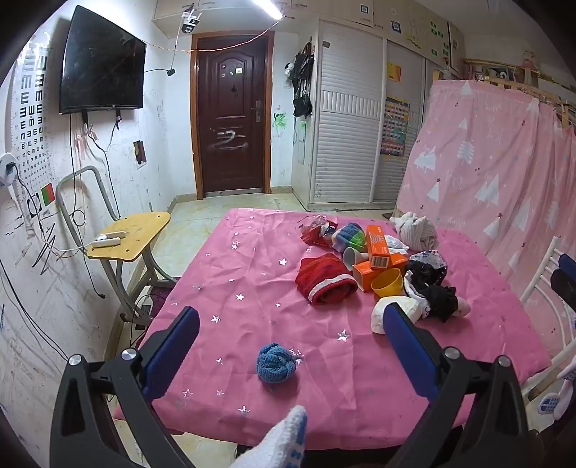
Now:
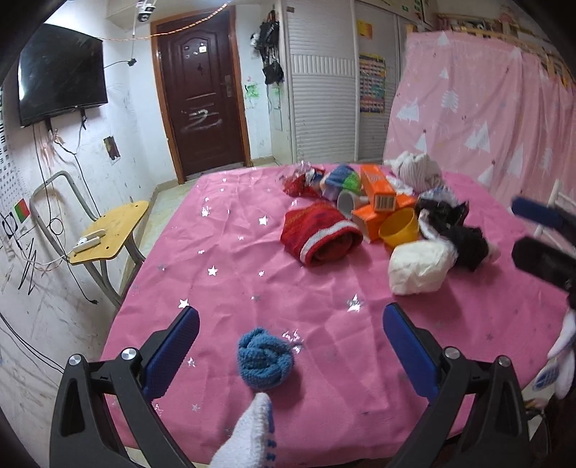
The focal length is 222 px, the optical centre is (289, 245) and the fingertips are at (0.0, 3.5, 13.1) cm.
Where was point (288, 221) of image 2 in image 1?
[302, 267]
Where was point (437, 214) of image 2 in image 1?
[420, 274]
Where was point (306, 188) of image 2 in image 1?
[320, 238]
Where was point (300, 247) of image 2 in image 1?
[309, 289]
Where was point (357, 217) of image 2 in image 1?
[356, 270]
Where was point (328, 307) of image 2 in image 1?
[323, 336]
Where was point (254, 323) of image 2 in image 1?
[270, 340]
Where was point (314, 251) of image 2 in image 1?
[319, 294]
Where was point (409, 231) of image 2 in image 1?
[394, 287]
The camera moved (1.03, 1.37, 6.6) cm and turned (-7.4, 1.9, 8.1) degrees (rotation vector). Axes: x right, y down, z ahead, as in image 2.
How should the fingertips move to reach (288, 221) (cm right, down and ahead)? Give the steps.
In image 1: (302, 267)
Lens distortion: small
Without the rotation = (302, 267) rotated by (7.4, -1.9, -8.1) degrees = (296, 237)
Disparity in y = 237 - 221 = 16 px
Pixels from centre = 237 - 245 = -8 px
Depth = (focal length * move down - pixels from centre * move ahead) / disparity = (222 * 1.37 - (-8) * 6.6) / 16 = (304.14 - (-52.8)) / 16 = 356.94 / 16 = 22.3 cm
Right of the camera = (x - centre x) * depth / focal length = (288 - 289) * 22.3 / 222 = -0.1 cm
Down from the camera = (y - centre y) * depth / focal length = (221 - 245) * 22.3 / 222 = -2.4 cm
From the fingertips = (right, down, depth) - fingertips = (-0.1, -2.4, 22.3) - (0.0, 3.5, 13.1) = (-0.1, -5.9, 9.2) cm
Is that point where the fingertips would close? no
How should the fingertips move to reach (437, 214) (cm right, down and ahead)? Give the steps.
In image 1: (420, 274)
Lens distortion: too large to triangulate
Estimated depth: about 18.5 cm
Right of the camera: about 14.8 cm
Down from the camera: about -3.1 cm
From the fingertips = (right, down, depth) - fingertips = (14.8, -3.1, 18.5) - (0.0, 3.5, 13.1) = (14.8, -6.6, 5.4) cm
Is that point where the fingertips would close? no
